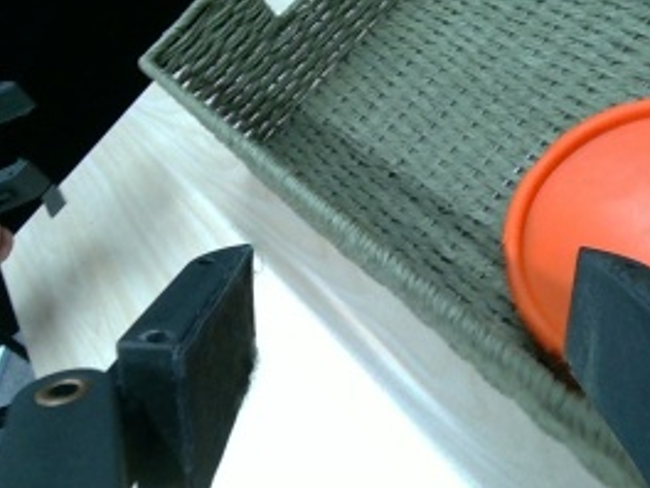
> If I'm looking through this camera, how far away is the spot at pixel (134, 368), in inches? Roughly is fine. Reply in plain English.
The estimated depth of the spot at pixel (134, 368) from the camera is 3 in.
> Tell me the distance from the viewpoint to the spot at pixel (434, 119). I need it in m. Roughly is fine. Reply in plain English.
The range from the camera to the spot at pixel (434, 119) is 0.35 m.
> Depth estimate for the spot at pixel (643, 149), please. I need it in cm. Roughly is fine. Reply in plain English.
The spot at pixel (643, 149) has a depth from the camera of 24 cm.
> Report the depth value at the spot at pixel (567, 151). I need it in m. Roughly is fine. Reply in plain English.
Along the camera's viewing axis, the spot at pixel (567, 151) is 0.26 m out.
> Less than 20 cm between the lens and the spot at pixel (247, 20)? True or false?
false
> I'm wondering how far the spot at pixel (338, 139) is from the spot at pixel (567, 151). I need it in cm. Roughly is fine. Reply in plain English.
The spot at pixel (338, 139) lies at a distance from the spot at pixel (567, 151) of about 17 cm.
